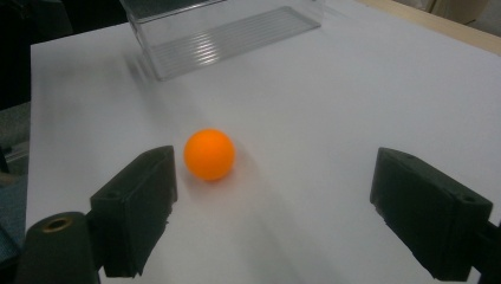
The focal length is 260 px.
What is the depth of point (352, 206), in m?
0.189
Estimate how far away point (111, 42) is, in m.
0.394
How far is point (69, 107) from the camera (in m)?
0.291
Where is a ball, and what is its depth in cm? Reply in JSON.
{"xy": [209, 154], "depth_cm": 18.8}
